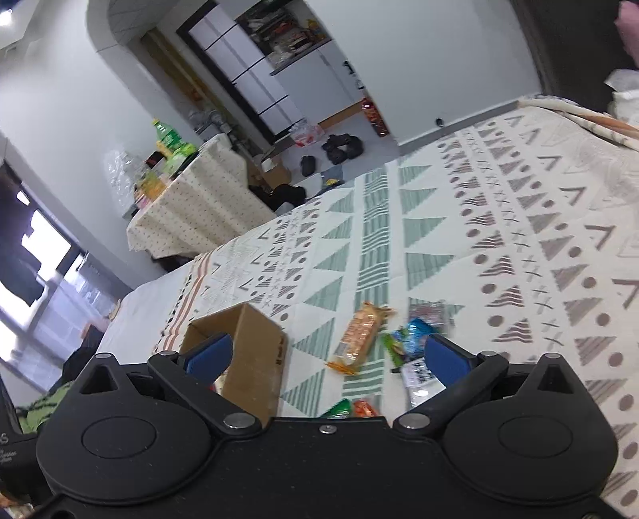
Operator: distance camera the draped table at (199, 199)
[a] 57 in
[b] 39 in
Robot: [b] 39 in
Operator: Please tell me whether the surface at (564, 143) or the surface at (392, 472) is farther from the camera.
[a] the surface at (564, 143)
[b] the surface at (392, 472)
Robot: [a] the surface at (564, 143)
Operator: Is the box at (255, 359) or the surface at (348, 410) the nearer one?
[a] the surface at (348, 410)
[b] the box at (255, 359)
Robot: [a] the surface at (348, 410)
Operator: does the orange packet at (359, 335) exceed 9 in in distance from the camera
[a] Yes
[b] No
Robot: [a] Yes
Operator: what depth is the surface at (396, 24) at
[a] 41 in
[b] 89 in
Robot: [a] 41 in
